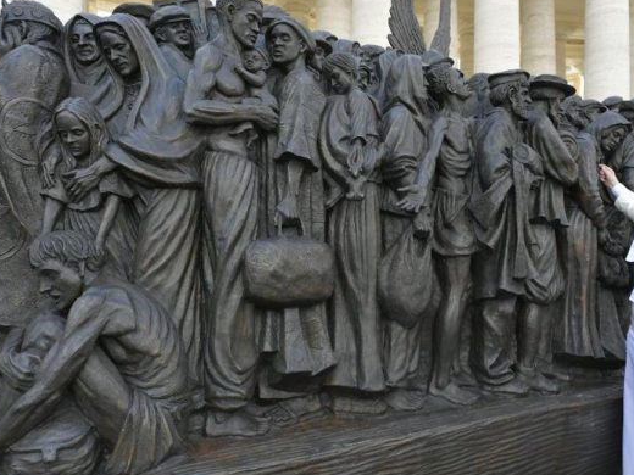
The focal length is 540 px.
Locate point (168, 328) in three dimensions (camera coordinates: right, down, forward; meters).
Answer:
(-0.67, 0.41, 2.51)

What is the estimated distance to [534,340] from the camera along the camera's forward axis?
341 centimetres

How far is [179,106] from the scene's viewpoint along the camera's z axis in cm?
278

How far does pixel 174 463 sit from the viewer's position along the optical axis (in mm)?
2329

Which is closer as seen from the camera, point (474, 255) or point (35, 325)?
point (35, 325)

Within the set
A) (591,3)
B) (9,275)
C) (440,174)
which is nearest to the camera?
(9,275)

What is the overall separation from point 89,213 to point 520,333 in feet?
8.65

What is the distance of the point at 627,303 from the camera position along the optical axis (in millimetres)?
3908

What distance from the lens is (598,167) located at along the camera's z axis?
3.76 meters

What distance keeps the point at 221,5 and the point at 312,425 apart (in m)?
2.24

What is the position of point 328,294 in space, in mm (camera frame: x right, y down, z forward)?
(64, 295, 2799)

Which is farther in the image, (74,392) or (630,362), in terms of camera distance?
(630,362)

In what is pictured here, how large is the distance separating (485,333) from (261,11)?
2.30 metres

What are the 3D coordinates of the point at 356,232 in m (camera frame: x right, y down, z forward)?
(0.22, -0.03, 2.95)

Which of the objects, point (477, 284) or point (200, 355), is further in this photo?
point (477, 284)

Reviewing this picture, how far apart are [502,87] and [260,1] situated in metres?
1.67

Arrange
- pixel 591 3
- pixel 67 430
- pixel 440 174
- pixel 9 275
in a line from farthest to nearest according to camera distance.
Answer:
pixel 591 3 > pixel 440 174 > pixel 9 275 > pixel 67 430

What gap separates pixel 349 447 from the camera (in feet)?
8.23

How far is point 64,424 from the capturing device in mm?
2286

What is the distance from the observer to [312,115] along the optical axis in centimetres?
292

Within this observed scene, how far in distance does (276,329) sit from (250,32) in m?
1.56

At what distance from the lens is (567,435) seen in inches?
122

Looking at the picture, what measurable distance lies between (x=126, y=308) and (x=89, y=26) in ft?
5.05
